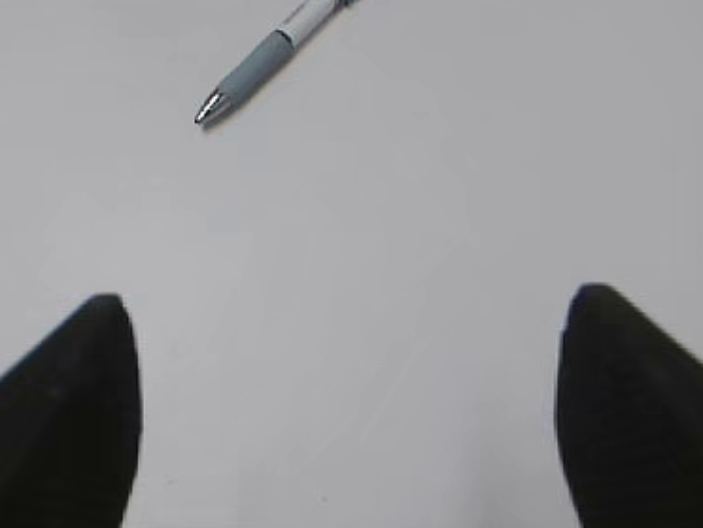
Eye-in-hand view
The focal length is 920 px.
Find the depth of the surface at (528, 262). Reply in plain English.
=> Judging by eye, the surface at (528, 262) is 35.2 centimetres from the camera.
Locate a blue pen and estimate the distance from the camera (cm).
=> (307, 19), 38.9 centimetres
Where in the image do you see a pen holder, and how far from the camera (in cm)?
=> The camera can't see the pen holder from here.
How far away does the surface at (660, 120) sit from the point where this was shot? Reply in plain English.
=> Seen from the camera, the surface at (660, 120) lies at a depth of 37.6 centimetres.
